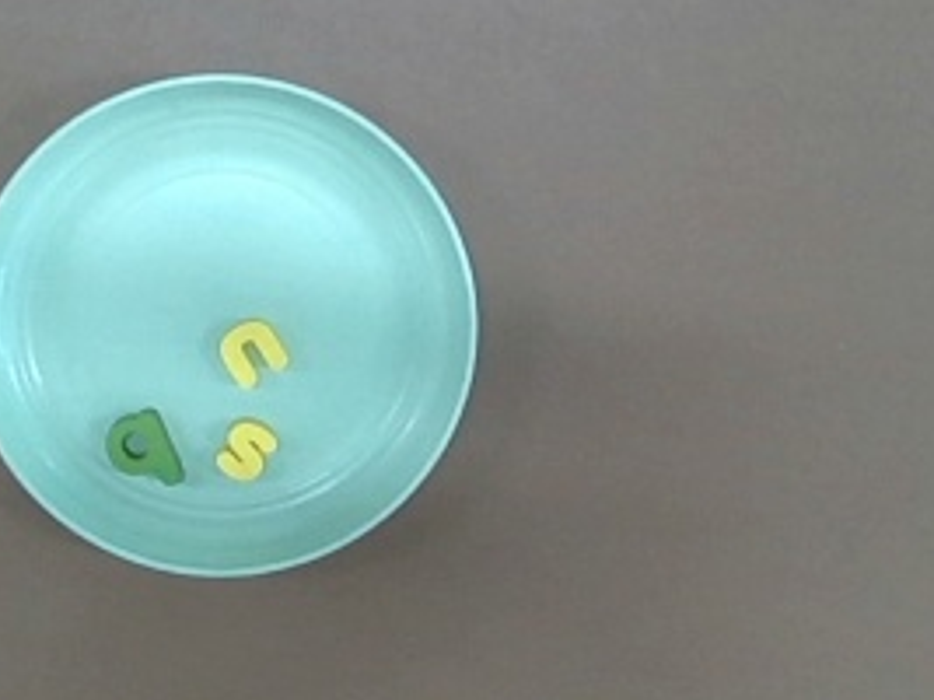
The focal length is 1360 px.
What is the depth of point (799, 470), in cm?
57.4
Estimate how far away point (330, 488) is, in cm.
55.1
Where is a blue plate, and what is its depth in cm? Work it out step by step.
Pixel: (222, 288)
Edge pixels: (41, 146), (398, 503)
Size in the image = sqrt((398 - 41)^2 + (503 - 146)^2) = 505 px
Real size ≈ 19.8 cm
Distance from the camera = focal length * real size / size in the image = 1360 * 19.8 / 505 = 53.3 cm
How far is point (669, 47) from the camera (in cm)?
54.4
